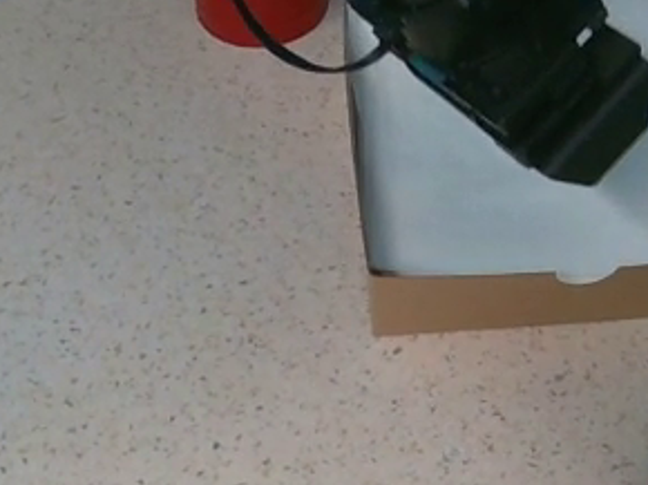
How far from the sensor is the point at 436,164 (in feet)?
1.630

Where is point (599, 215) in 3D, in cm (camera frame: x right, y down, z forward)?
(14.9, -1.4, 46.7)

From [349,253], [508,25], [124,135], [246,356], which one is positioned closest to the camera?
[508,25]

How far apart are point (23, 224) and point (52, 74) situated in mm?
122

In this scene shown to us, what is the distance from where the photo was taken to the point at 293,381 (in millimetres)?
453

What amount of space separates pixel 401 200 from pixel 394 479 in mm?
153

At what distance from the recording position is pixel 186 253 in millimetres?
505

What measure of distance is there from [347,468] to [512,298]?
11.8 centimetres

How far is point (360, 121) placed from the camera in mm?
519

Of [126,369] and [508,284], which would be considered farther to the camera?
[126,369]

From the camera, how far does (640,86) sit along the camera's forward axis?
1.118 ft

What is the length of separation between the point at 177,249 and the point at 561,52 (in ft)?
0.850

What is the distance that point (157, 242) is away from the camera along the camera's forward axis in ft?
1.674

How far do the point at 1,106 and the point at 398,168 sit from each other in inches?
10.43

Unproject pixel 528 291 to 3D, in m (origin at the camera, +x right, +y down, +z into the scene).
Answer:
(0.102, 0.025, 0.429)

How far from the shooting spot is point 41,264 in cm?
50.6

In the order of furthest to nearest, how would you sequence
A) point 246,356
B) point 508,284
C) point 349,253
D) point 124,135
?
point 124,135, point 349,253, point 246,356, point 508,284

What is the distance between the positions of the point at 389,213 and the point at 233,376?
0.121 m

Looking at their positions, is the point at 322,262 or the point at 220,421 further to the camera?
the point at 322,262

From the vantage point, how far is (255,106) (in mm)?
570

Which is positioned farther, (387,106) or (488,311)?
(387,106)

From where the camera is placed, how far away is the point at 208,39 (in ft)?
1.996

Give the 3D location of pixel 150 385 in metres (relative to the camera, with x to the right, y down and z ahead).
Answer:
(-0.089, 0.075, 0.456)
